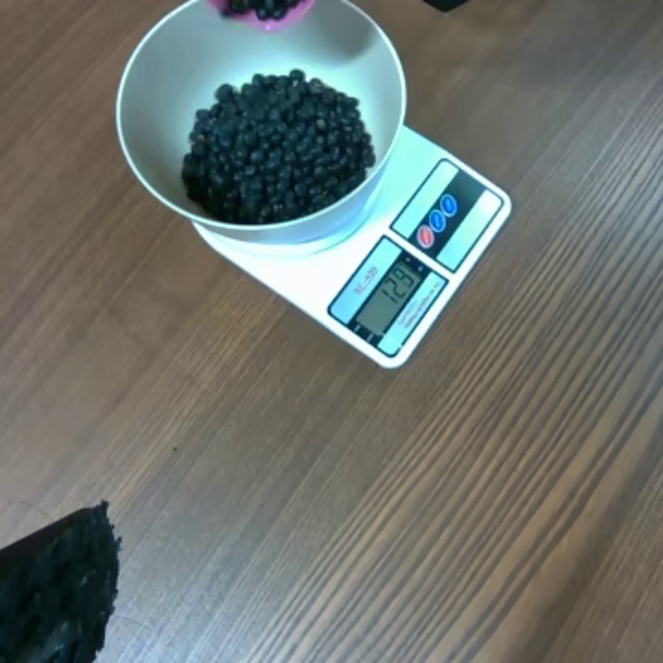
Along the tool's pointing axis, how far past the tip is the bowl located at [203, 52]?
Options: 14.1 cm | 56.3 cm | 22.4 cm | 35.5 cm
35.5 cm
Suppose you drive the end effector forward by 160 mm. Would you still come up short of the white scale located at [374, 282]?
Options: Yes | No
Yes
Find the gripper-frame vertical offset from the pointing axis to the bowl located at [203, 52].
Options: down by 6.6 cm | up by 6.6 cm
up by 6.6 cm
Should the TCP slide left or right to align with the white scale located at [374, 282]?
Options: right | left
left
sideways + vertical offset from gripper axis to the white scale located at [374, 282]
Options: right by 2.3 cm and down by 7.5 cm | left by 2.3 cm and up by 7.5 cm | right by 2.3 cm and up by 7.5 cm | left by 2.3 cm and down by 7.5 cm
left by 2.3 cm and down by 7.5 cm
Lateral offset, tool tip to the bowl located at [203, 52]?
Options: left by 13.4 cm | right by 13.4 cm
left by 13.4 cm
